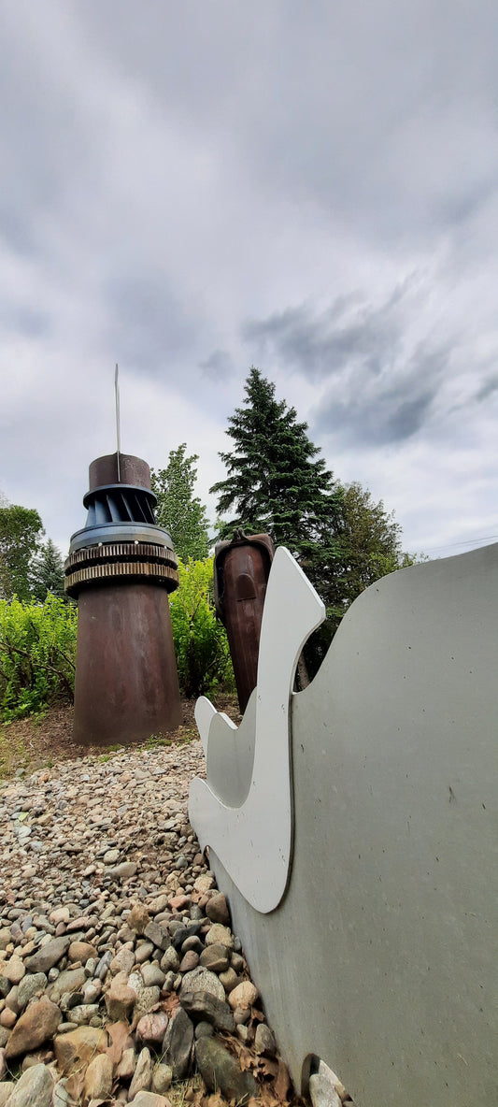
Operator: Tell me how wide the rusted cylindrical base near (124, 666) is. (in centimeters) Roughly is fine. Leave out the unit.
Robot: 78
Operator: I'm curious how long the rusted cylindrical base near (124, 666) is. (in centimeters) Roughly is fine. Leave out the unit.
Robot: 128
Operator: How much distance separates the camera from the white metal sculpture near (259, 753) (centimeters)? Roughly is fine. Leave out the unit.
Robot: 202
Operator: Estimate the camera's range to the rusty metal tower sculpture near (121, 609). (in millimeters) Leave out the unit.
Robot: 4532
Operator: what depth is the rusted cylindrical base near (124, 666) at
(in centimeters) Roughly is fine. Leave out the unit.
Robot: 447
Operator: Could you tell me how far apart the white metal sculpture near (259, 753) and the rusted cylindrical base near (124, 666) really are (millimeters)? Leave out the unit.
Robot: 2653
